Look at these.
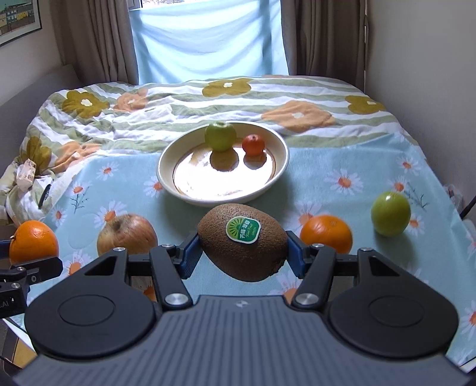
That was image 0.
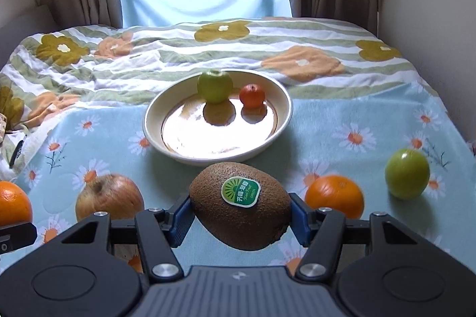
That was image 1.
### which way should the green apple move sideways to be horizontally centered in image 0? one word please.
left

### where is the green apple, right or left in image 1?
right

